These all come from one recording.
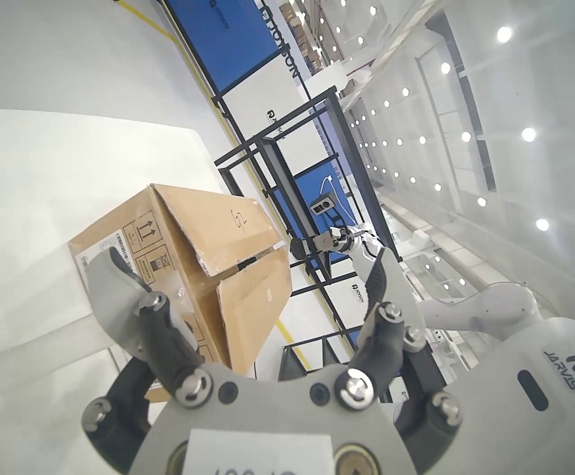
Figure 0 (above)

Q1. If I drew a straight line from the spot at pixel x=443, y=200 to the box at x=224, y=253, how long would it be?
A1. 703 cm or so.

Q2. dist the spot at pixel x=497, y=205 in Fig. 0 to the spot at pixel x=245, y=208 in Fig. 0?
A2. I get 599 cm.

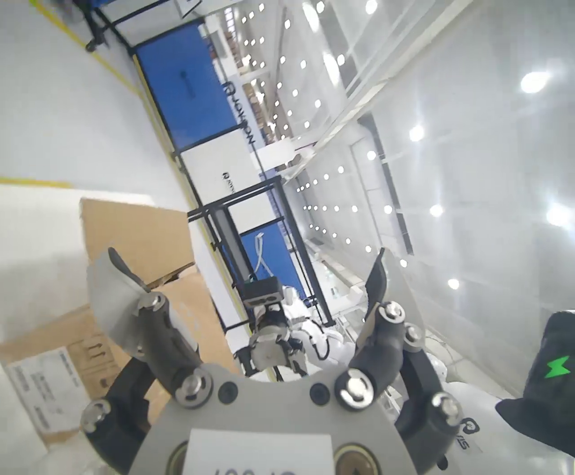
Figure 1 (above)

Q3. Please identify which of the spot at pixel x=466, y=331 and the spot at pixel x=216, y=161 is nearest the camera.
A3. The nearer one is the spot at pixel x=216, y=161.

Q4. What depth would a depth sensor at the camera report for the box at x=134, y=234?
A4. Its depth is about 29 cm.

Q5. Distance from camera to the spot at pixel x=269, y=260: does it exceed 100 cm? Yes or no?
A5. yes

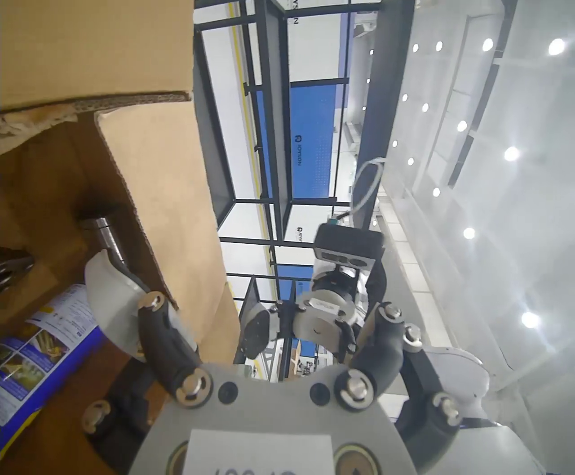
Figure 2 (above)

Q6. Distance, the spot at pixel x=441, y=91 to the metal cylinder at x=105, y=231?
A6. roughly 628 cm

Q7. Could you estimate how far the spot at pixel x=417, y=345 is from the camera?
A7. It's roughly 8 cm from the lens.

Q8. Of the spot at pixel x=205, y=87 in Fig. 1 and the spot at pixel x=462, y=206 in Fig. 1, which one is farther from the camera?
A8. The more distant is the spot at pixel x=462, y=206 in Fig. 1.

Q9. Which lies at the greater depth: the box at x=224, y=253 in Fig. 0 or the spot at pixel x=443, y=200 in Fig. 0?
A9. The spot at pixel x=443, y=200 in Fig. 0.

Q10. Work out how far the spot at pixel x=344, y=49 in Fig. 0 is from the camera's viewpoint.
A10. 537 cm from the camera.

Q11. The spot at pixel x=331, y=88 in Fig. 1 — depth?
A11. It's roughly 483 cm from the lens.

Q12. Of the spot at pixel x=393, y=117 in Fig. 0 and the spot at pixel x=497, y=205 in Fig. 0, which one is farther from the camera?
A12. The spot at pixel x=393, y=117 in Fig. 0 lies farther out.

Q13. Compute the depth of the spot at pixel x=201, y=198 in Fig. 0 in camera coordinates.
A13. Roughly 29 cm.

